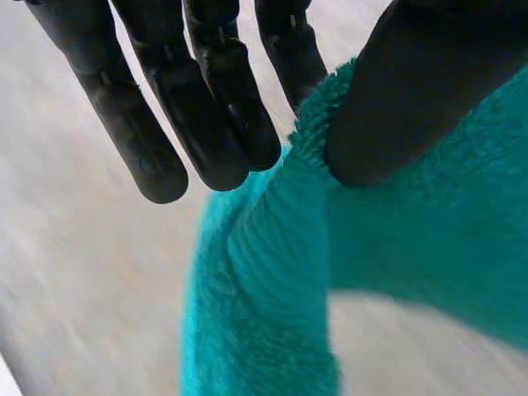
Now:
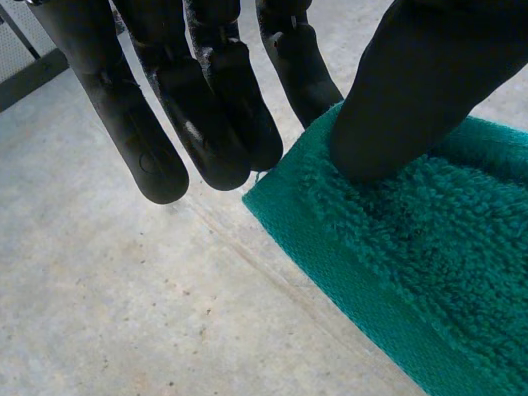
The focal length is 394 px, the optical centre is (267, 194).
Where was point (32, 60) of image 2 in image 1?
out of view
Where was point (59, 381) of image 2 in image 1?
[0, 169]
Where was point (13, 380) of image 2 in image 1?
out of view
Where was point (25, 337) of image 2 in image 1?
out of view
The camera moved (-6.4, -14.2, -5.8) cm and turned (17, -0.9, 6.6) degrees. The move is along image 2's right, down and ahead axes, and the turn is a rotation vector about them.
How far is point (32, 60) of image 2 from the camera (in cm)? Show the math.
Match in image 1: out of view, so can't triangulate
Depth ~ 123.7 cm
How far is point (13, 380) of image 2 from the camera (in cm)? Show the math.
Match in image 1: out of view, so can't triangulate
Depth ~ 76.0 cm
